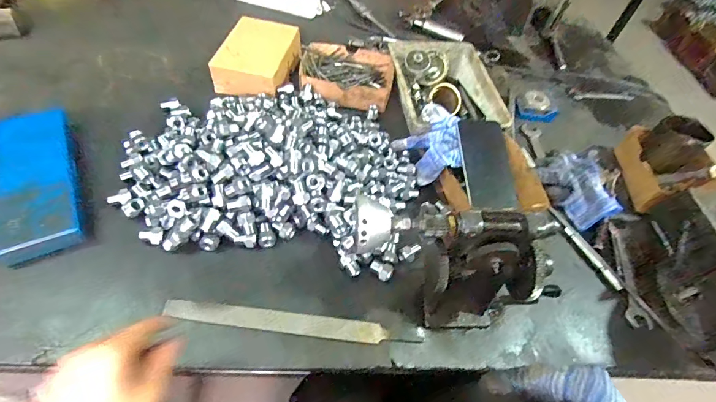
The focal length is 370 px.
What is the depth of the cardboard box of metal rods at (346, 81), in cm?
71.2
